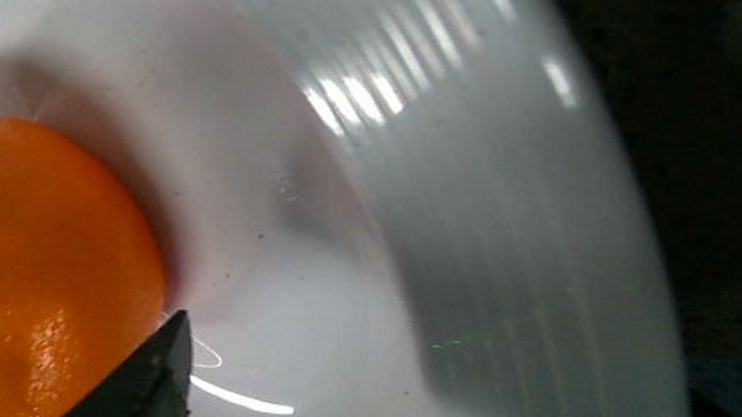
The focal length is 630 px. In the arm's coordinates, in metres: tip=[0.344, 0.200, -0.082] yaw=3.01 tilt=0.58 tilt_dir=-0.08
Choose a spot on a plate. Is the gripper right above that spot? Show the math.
Plate: at (266, 2)
Spot straight below the gripper: (399, 287)
Offset right in the image ~ -0.005 m
Offset up in the image ~ 0.055 m
Image right, in the arm's axes = (cos(yaw), sin(yaw)) = (cos(3.01), sin(3.01)) = (-0.991, 0.131)
Image up, in the arm's axes = (-sin(yaw), cos(yaw)) = (-0.131, -0.991)
Move = offset right * image right + offset up * image up = -0.005 * (-0.991, 0.131) + 0.055 * (-0.131, -0.991) = (-0.002, -0.055) m
Goal = tip + move = (0.344, 0.200) + (-0.002, -0.055) = (0.342, 0.145) m
Distance to move = sqrt((-0.002)**2 + (-0.055)**2) = 0.055 m
Lined up (within 0.02 m)? 0.055 >= 0.02, so no
